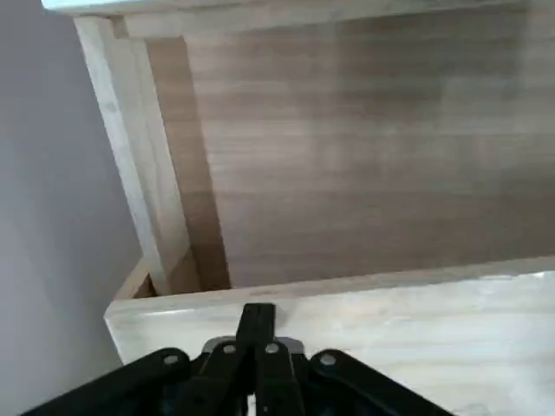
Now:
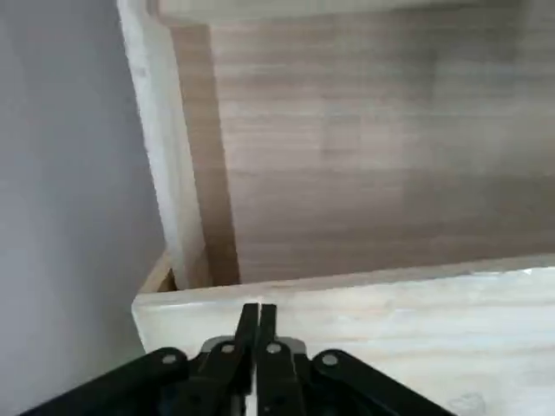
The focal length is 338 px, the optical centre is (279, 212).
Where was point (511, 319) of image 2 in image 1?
[522, 325]
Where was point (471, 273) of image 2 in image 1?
[477, 277]
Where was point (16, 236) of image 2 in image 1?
out of view
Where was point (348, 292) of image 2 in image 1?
[342, 298]
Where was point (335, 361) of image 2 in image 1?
on the gripper
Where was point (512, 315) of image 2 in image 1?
[524, 320]
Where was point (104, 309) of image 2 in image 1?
[96, 309]
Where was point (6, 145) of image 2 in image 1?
out of view
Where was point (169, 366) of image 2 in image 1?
on the gripper
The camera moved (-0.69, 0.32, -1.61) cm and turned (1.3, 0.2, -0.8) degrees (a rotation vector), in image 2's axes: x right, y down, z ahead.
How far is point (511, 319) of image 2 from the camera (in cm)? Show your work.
Match in image 1: (522, 325)
Lens distortion: small
Corrected for the turn = (522, 325) rotated by (-1.3, -0.2, 0.8) degrees = (520, 337)
Disparity in y = 337 - 319 = 18 px
Pixels from centre = 337 - 212 = 125 px
Depth = (focal length * move down - pixels from centre * move ahead) / disparity = (338 * 0.32 - 125 * (-1.61)) / 18 = (108.16 - (-201.25)) / 18 = 309.41 / 18 = 17.2 cm
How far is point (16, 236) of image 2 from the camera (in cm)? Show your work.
Match in image 1: out of view, so can't triangulate
Depth: about 39.8 cm
